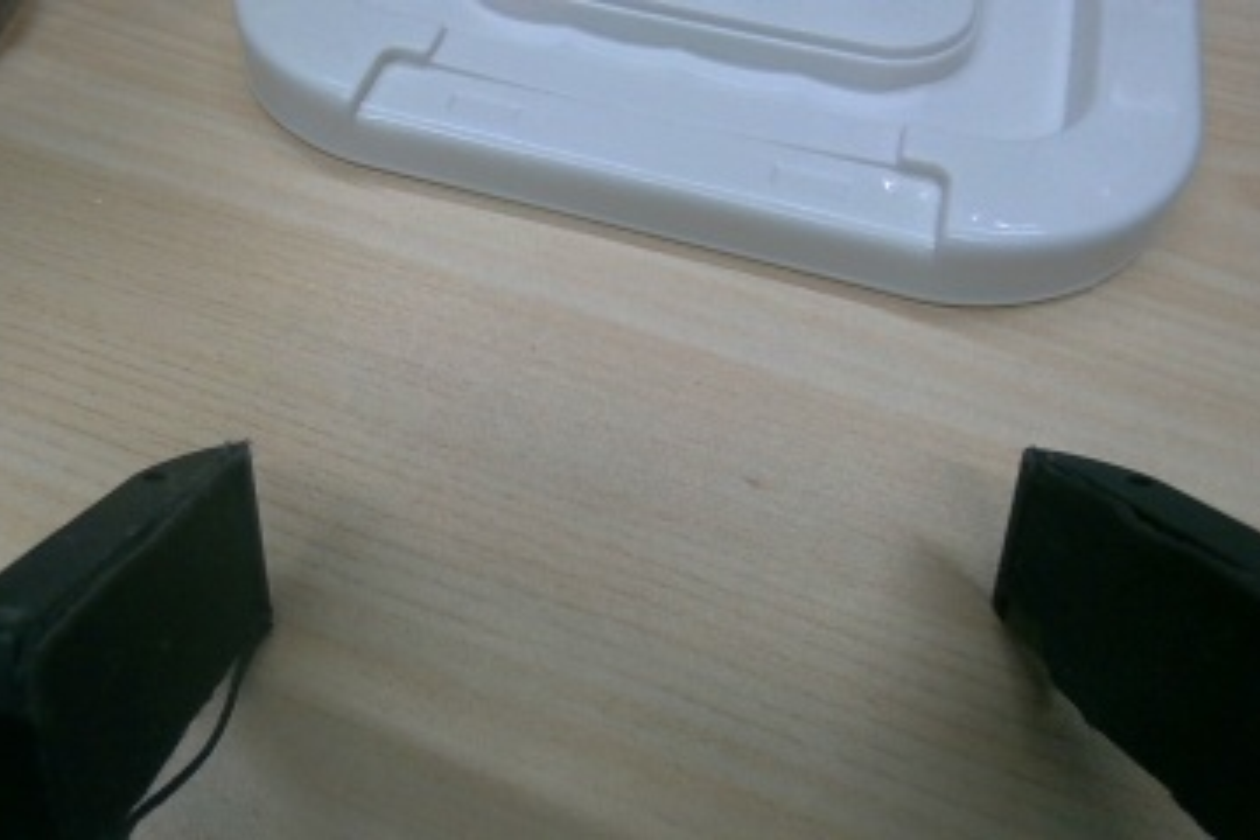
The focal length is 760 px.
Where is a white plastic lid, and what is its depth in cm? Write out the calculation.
Location: (932, 148)
Edges: (330, 152), (1195, 152)
Size in the image = 1195 - 330 = 865 px
Real size ≈ 13.8 cm
Distance from the camera = focal length * real size / size in the image = 760 * 13.8 / 865 = 12.1 cm
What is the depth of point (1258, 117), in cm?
13.6
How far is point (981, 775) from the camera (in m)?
0.087
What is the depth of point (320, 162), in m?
0.131
